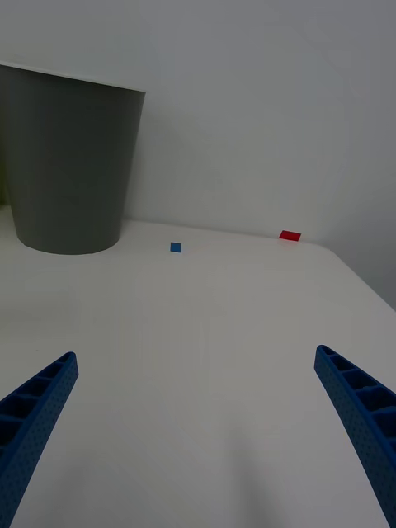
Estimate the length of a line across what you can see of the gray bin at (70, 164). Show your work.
Real size ~ 22.9 cm
Opposite edges: (42, 250), (73, 78)
Size in the image = sqrt((73 - 42)**2 + (250 - 78)**2) = 175 px
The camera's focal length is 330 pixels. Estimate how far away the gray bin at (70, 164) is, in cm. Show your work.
Depth = focal length * real size / size in the image = 330 * 22.9 / 175 = 43.2 cm
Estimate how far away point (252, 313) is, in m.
0.412
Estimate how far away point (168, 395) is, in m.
0.276
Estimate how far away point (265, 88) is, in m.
0.544
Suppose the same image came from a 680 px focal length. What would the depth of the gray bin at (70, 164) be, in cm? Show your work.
Depth = focal length * real size / size in the image = 680 * 22.9 / 175 = 89.0 cm
